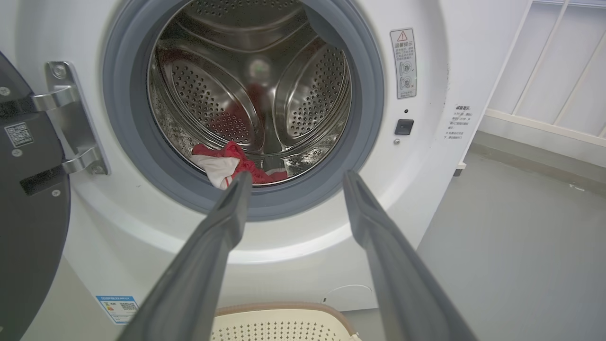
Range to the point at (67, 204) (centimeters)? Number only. 26.5
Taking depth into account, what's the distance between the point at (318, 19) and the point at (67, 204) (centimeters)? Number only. 37.7
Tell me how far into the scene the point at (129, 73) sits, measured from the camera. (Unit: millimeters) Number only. 253
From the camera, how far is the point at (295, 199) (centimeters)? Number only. 37.3
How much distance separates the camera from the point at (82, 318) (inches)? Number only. 19.7
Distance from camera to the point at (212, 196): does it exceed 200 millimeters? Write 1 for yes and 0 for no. 1
